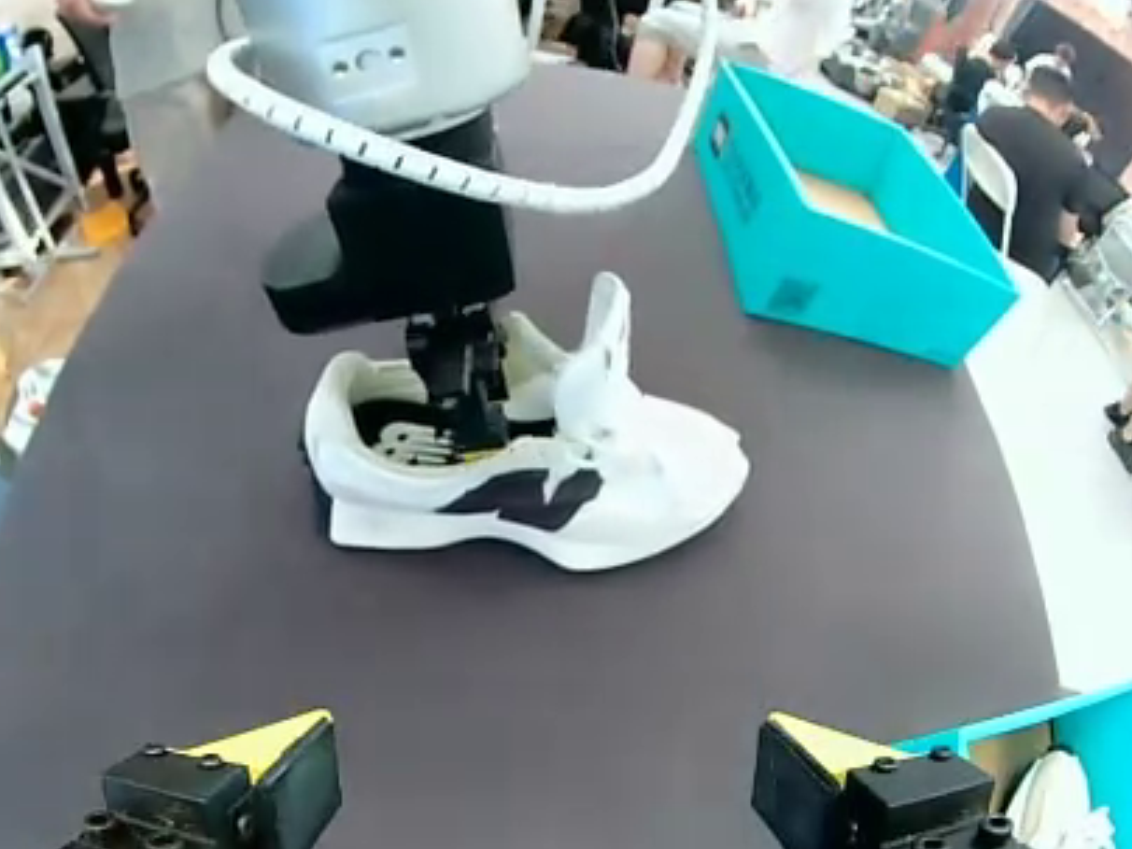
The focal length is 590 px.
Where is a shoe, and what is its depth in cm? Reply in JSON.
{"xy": [601, 486], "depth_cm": 35.1}
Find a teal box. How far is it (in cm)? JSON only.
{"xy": [917, 284], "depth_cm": 46.8}
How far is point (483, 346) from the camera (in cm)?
25.0
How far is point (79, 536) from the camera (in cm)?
33.6
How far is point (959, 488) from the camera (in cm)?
49.1
